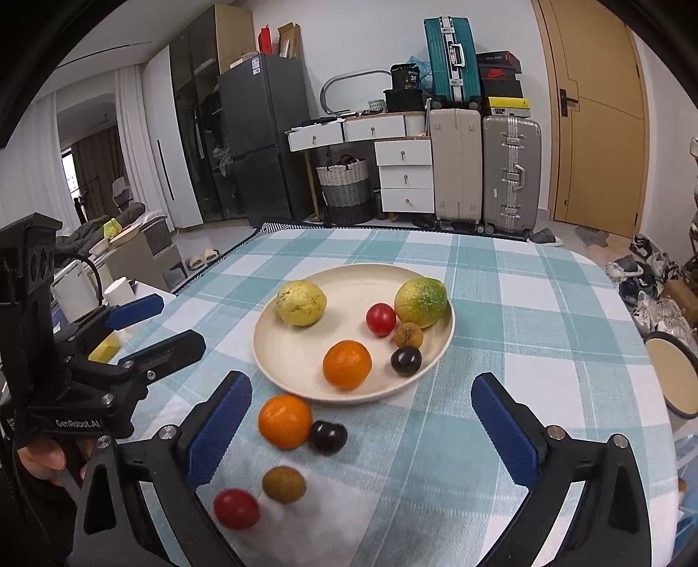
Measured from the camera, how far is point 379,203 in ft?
6.30

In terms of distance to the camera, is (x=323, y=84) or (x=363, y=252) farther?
(x=323, y=84)

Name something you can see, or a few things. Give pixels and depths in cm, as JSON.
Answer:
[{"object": "blue-and-white checked cloth", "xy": [545, 305], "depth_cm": 27.7}, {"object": "round cream plate", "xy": [279, 362], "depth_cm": 25.2}]

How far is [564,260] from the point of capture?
352mm

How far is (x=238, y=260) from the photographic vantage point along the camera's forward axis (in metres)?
0.49

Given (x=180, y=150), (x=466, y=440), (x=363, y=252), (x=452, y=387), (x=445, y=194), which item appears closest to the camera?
(x=466, y=440)

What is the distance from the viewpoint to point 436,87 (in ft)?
4.12

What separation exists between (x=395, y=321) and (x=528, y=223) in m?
1.60

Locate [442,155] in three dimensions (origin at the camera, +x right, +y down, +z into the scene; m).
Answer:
(0.502, -0.909, 1.442)

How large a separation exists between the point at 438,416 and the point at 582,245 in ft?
6.29

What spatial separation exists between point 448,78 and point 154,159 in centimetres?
341.8

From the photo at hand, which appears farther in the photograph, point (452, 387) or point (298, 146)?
point (298, 146)

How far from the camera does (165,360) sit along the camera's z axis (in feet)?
0.35

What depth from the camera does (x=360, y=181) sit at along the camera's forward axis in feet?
5.92

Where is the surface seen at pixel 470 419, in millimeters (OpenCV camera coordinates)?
(87, 94, 186)

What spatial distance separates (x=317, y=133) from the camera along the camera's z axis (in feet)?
5.28

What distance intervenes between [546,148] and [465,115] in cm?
81.2

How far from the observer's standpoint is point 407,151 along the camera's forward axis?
1527 millimetres
